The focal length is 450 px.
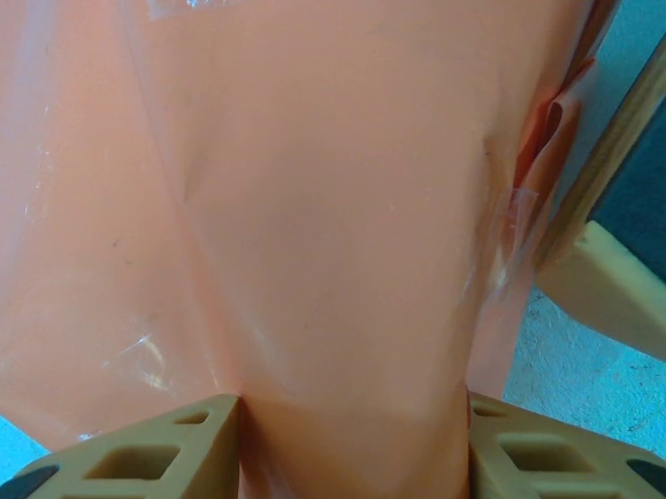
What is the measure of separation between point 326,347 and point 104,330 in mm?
70

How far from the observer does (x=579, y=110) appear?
0.424 feet

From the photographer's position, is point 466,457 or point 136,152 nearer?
point 466,457

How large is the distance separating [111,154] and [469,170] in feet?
0.327

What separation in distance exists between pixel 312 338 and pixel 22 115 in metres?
0.131

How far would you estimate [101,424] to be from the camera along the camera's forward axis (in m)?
0.110

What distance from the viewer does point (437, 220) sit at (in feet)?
0.231

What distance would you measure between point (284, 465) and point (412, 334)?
0.032m

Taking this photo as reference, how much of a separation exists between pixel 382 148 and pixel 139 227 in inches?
2.78

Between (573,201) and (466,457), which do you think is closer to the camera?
(466,457)

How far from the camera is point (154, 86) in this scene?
0.333 ft

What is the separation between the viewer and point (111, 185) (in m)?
0.122

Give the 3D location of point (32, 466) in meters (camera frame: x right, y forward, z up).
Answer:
(-0.044, 0.065, -0.032)

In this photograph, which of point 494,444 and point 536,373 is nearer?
point 494,444

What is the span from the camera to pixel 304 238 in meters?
0.079

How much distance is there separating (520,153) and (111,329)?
0.336 ft

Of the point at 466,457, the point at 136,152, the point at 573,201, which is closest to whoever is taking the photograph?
the point at 466,457

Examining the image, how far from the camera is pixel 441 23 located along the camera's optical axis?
0.243ft

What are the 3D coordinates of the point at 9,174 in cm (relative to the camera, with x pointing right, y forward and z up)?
(-10.3, 14.2, 2.4)

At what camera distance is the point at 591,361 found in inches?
4.88

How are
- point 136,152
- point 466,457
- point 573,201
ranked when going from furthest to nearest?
1. point 136,152
2. point 573,201
3. point 466,457

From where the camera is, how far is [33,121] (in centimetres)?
14.0

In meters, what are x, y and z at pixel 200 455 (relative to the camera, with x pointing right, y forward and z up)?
(-0.020, 0.067, -0.031)
